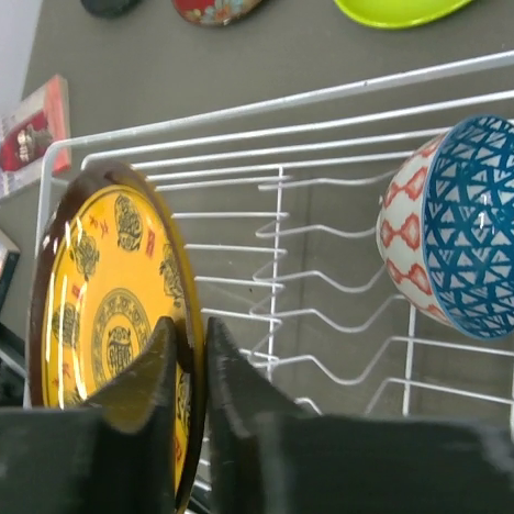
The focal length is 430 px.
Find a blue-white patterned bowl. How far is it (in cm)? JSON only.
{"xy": [455, 219], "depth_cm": 27.1}
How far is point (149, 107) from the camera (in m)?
0.50
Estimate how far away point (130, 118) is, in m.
0.52
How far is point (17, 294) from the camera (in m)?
0.65
